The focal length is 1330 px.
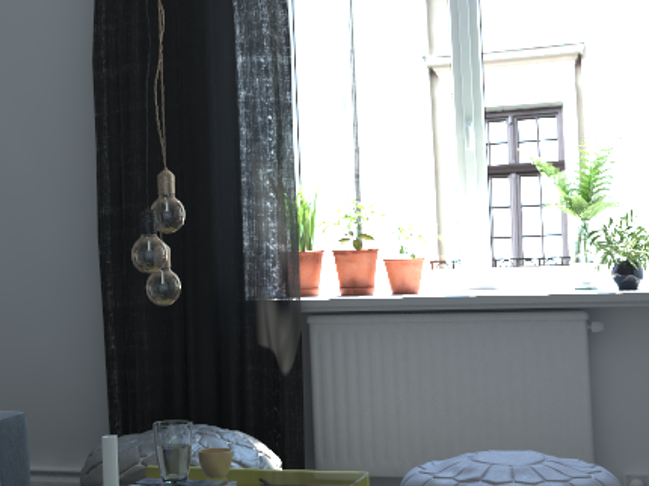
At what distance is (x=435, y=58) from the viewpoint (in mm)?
5366

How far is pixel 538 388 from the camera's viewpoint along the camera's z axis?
4815 millimetres

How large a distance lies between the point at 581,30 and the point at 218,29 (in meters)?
1.40

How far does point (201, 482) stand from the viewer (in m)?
9.40

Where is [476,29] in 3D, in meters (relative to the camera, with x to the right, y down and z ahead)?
(0.59, -0.84, 5.31)

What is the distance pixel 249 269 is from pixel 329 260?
24.7 inches

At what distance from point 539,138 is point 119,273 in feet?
5.59

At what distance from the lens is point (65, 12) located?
17.2 ft

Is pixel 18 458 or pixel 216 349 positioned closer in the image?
pixel 18 458

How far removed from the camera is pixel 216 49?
493cm

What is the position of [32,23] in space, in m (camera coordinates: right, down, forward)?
(-1.19, -0.89, 5.29)

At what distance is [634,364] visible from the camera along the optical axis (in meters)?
4.82

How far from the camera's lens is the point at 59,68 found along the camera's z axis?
17.3 feet

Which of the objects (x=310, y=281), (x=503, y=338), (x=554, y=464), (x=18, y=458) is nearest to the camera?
(x=554, y=464)

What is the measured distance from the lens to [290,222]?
4.88 metres

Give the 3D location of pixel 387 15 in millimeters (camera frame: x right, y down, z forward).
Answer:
(250, -920, 5413)

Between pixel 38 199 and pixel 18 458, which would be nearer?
pixel 18 458

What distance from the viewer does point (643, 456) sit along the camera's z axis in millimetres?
4819

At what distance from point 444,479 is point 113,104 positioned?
7.21 feet

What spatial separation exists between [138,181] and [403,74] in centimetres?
118

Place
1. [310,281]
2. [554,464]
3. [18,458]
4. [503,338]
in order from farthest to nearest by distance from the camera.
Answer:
1. [310,281]
2. [503,338]
3. [18,458]
4. [554,464]

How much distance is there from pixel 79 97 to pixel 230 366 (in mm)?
1257
